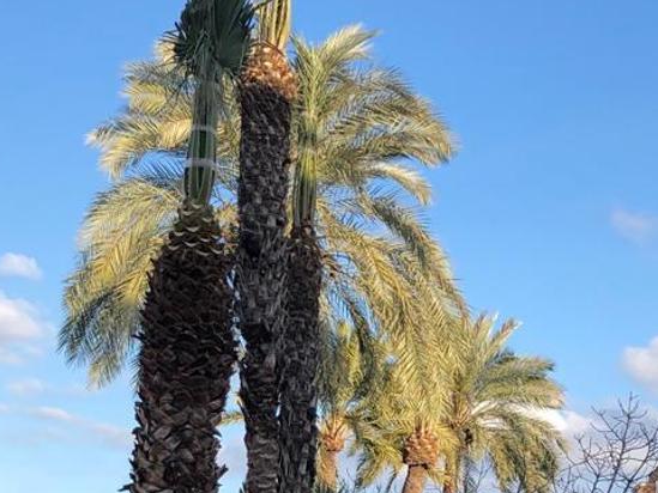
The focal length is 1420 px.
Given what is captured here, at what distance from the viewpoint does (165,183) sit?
22040 mm

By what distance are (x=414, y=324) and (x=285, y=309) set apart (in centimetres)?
312

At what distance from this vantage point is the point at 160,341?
13478 mm

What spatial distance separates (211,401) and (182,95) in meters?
8.57

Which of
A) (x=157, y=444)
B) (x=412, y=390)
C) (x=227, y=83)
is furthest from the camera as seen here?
(x=412, y=390)

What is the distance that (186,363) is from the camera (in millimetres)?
13437

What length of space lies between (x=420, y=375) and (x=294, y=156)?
12.5 ft

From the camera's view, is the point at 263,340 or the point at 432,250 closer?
the point at 263,340

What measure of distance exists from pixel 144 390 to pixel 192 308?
0.91m

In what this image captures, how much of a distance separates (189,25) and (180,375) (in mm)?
3695

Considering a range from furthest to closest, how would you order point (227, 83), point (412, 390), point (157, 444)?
point (412, 390) > point (227, 83) > point (157, 444)

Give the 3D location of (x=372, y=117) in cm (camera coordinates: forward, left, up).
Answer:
(2189, -66, 198)

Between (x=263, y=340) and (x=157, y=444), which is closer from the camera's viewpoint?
(x=157, y=444)

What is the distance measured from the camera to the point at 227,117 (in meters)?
18.9

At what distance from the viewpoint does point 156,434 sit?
527 inches

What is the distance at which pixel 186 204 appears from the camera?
14.1m

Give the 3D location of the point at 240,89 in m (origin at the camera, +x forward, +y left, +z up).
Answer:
(18.08, 1.13, 2.00)

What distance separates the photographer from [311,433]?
1872 cm

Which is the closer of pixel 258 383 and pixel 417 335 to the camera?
pixel 258 383

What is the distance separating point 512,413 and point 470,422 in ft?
4.35

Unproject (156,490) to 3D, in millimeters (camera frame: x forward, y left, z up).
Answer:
(13315, 1611, -2277)

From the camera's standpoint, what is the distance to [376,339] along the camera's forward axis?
73.0 feet

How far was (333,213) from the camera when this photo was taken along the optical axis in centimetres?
2192
